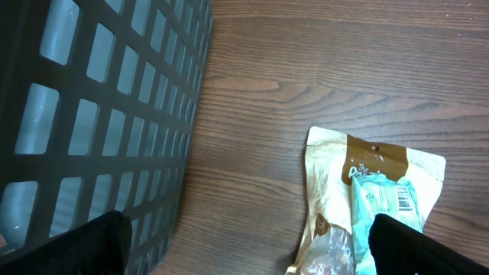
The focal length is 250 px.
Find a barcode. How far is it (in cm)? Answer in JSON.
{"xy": [403, 194], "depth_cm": 25.3}
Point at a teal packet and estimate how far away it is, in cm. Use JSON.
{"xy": [383, 195], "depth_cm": 24.5}
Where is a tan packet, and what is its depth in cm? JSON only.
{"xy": [341, 156], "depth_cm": 27.3}
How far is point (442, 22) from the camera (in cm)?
29.4
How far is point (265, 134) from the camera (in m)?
0.312
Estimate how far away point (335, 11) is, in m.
0.314
